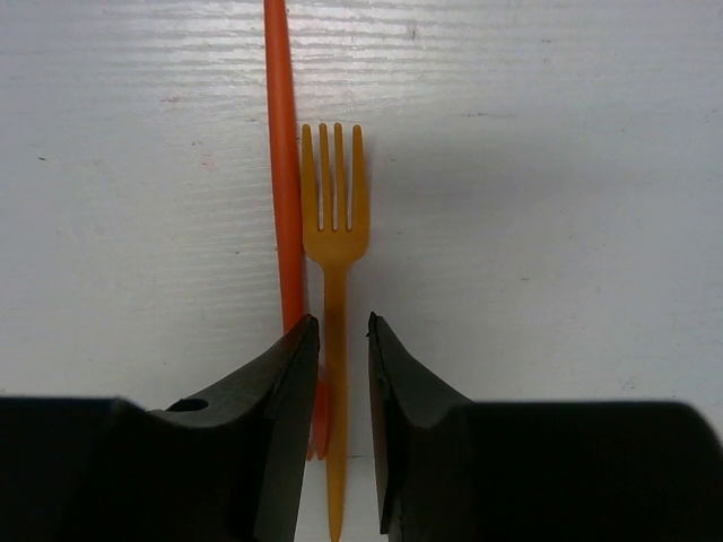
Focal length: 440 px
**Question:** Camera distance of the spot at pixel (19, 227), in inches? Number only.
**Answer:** 5.9

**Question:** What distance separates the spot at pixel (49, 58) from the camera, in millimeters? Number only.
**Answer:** 133

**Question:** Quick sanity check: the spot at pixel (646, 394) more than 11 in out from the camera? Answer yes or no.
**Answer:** no

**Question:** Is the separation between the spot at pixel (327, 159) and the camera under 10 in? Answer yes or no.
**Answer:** yes

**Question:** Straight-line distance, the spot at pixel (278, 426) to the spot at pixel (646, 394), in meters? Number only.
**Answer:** 0.161

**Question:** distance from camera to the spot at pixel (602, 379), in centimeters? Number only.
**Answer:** 17.4

